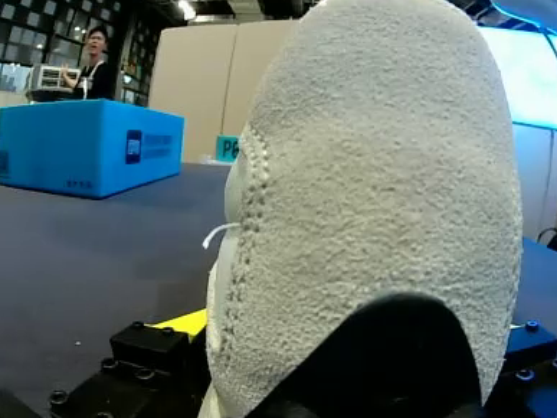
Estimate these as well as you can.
**Need depth of the point at (x=287, y=173) from the camera. Reply in plain English.**
The distance from the camera to the point at (x=287, y=173) comes out to 6.1 cm.

**Check which of the point at (x=301, y=116) and the point at (x=251, y=87) is farther from the camera. Reply in plain English.**
Checking the point at (x=301, y=116) against the point at (x=251, y=87), the farther from the camera turns out to be the point at (x=251, y=87).

**i need the depth for the point at (x=300, y=39)
Reply in plain English.**
The camera sees the point at (x=300, y=39) at a depth of 6.3 cm.

